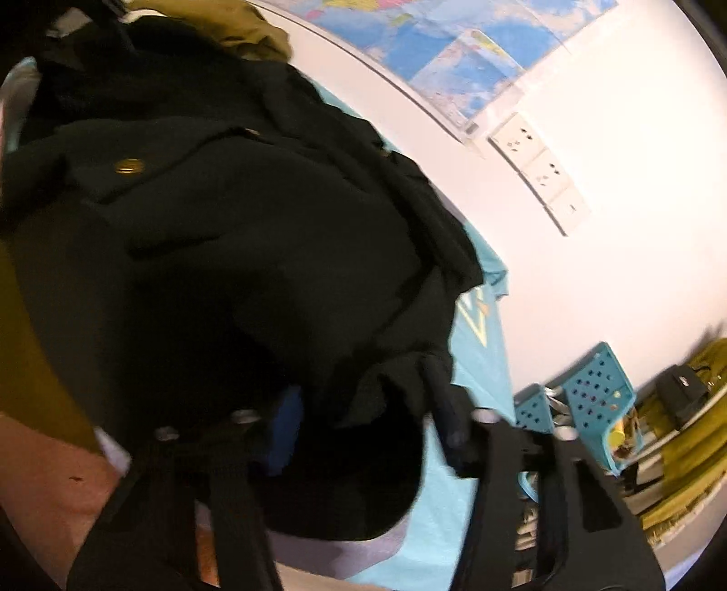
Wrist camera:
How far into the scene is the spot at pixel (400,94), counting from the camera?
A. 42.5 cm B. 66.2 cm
A
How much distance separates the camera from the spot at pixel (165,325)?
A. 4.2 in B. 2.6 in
A
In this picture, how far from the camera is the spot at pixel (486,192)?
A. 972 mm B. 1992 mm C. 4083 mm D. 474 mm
D
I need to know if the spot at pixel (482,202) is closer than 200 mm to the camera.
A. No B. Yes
A
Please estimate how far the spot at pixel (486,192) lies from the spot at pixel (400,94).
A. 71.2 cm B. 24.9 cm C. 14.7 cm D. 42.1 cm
B
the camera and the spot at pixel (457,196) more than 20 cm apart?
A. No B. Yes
B
